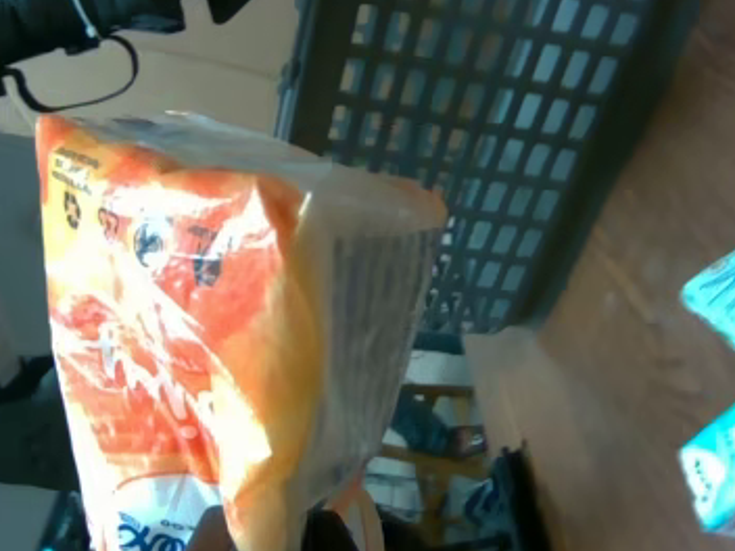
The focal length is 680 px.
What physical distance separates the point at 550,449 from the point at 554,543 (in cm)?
7.5

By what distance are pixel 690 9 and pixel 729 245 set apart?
0.191 meters

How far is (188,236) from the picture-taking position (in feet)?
0.250

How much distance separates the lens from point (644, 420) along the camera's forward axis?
0.472 metres

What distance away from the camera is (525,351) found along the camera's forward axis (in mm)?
657

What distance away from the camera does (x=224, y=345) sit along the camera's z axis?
0.074 meters

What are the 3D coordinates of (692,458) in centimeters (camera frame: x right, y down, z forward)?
(17.4, 9.9, 38.2)

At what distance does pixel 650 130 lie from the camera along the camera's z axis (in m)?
0.539

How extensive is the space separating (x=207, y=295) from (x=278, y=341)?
10mm

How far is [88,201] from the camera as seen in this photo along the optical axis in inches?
3.53

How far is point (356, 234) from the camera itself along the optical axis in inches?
2.93

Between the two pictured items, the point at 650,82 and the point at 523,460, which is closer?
the point at 650,82

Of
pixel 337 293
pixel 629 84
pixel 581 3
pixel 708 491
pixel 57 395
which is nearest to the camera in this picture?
pixel 337 293

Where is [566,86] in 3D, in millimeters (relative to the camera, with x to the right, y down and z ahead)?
(146, -140, 525)

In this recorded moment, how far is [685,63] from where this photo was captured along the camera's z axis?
20.22 inches

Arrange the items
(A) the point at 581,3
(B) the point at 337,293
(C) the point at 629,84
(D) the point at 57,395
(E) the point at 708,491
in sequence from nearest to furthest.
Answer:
(B) the point at 337,293, (E) the point at 708,491, (D) the point at 57,395, (A) the point at 581,3, (C) the point at 629,84

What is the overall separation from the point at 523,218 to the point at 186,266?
0.534 meters

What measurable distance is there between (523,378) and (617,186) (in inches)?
7.67

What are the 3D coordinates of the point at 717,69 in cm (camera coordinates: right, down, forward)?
(22.9, -13.6, 47.8)

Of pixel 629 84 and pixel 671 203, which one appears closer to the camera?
pixel 671 203

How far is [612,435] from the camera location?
50.1cm

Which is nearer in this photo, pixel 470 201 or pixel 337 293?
pixel 337 293

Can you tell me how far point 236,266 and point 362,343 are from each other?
18 mm
